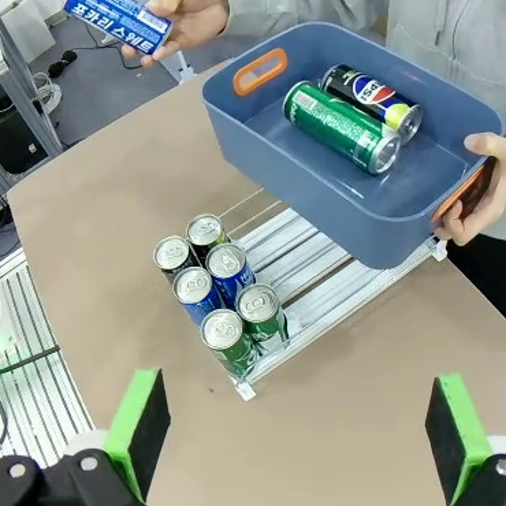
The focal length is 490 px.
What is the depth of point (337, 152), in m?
0.535
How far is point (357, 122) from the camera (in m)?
0.503
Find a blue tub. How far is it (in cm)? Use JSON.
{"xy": [260, 77], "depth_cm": 55.5}
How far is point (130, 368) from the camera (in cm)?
71.9
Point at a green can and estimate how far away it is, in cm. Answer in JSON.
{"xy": [224, 337], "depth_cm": 57.7}
